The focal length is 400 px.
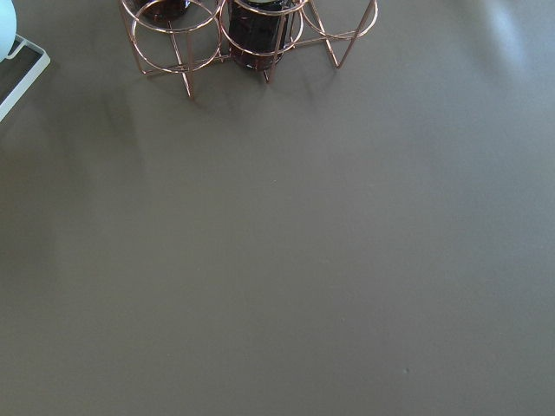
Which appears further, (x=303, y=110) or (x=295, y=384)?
(x=303, y=110)

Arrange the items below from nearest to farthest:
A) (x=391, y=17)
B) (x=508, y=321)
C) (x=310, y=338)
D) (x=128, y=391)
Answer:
(x=128, y=391) < (x=310, y=338) < (x=508, y=321) < (x=391, y=17)

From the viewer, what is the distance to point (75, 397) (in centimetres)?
35.6

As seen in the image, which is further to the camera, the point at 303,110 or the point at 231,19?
the point at 303,110

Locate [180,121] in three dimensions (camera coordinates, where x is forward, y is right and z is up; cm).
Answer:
(43.8, -10.5, 9.6)

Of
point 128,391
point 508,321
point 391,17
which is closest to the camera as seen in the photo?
point 128,391

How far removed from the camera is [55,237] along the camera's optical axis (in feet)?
1.274

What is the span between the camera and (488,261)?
1.476 feet

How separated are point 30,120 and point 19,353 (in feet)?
0.746

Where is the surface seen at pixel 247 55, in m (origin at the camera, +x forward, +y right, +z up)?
(0.422, -0.032, 0.163)

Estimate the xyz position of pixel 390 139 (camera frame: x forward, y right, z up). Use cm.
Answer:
(47.1, 13.2, 8.2)

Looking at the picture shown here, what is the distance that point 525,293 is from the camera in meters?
0.448

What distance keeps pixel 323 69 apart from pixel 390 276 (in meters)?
0.254

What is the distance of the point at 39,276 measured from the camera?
14.85 inches

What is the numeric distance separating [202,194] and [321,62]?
217 mm

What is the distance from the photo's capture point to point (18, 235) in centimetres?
38.3

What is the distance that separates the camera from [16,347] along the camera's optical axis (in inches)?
14.14

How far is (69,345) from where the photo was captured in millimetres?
366

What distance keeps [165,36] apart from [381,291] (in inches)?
14.60

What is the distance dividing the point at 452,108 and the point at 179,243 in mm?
363

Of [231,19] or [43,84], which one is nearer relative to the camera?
[231,19]

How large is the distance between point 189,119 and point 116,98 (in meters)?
0.080

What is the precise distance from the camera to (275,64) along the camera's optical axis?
1.420ft
